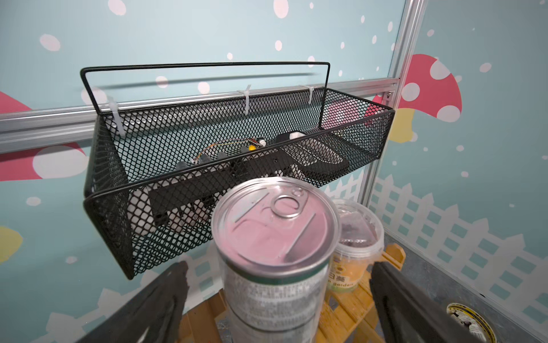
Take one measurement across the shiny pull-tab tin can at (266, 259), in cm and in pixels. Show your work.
True span ≈ 5.3 cm
Edges: (220, 259), (330, 259)
Span in the image = 330 − 220 = 110 px
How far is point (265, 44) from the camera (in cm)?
32.9
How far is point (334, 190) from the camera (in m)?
0.631
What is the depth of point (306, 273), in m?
0.086
